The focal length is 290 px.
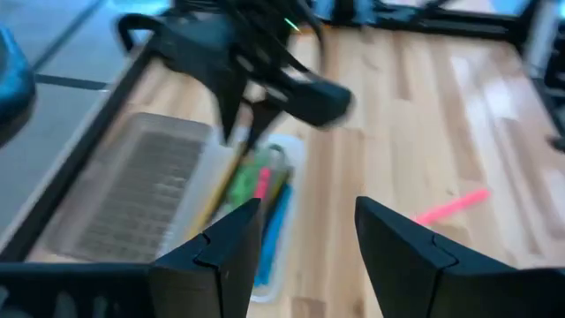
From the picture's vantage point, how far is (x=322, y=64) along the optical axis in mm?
554

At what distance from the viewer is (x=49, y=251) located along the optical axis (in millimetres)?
340

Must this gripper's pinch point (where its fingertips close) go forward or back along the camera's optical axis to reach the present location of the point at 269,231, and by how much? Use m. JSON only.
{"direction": "forward", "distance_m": 0.236}

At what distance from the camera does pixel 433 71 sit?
0.55 m

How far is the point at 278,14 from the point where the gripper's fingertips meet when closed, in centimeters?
18.0

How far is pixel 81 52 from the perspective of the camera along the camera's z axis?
188.0 centimetres

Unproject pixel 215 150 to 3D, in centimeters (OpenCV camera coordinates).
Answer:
(-10.4, -1.7, 43.2)

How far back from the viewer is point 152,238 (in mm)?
353

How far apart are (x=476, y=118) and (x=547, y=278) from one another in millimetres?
543

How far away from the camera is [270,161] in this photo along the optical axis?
0.41 metres

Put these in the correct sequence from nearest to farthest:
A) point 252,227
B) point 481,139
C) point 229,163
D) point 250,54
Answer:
1. point 252,227
2. point 250,54
3. point 229,163
4. point 481,139

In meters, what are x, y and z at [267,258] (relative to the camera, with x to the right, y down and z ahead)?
(-0.020, 0.112, 0.332)

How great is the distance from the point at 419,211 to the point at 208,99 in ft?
1.24

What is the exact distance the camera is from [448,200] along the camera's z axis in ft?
1.30

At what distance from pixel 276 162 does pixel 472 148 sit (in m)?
0.31

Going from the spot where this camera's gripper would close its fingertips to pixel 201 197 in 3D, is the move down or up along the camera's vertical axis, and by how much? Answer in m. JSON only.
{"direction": "down", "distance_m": 0.030}

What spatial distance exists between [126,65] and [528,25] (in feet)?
2.66

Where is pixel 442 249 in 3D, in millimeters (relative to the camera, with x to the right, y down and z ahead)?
(37, 20, 66)

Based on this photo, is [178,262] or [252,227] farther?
[252,227]

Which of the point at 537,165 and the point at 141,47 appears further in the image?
the point at 141,47

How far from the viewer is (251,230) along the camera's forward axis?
3.33 inches

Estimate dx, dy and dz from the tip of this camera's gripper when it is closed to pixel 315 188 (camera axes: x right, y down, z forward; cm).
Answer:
(3.3, 1.9, 29.2)

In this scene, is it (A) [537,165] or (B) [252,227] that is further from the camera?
(A) [537,165]

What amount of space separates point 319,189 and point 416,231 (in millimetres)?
327

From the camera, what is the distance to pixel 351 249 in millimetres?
355

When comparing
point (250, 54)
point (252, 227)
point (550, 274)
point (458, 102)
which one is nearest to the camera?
point (550, 274)

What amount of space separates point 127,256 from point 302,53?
46.3cm
